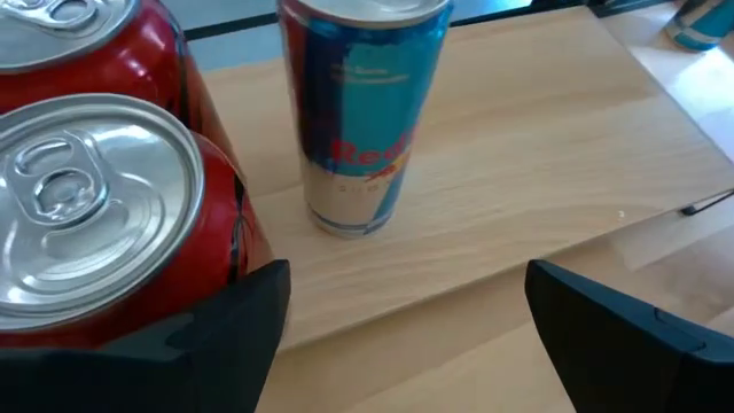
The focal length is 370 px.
**Question:** Pulled directly away from the camera, would the blue can near (365, 115) lead the way ahead of the red can near (98, 218)?
**Answer:** Yes

**Question:** If this photo were rotated 90 degrees counterclockwise, would the blue can near (365, 115) end up above or below the red can near (98, 218)?
**Answer:** Above

**Question:** Suppose the blue can near (365, 115) and the red can near (98, 218) swapped spots. In the image, which side of the red can near (98, 218) would the blue can near (365, 115) then be on: right or left?
**Answer:** Left

**Question:** Were the photo printed and hung upside down on a wall, which of the blue can near (365, 115) or the red can near (98, 218) would be seen nearer the floor?
**Answer:** The blue can

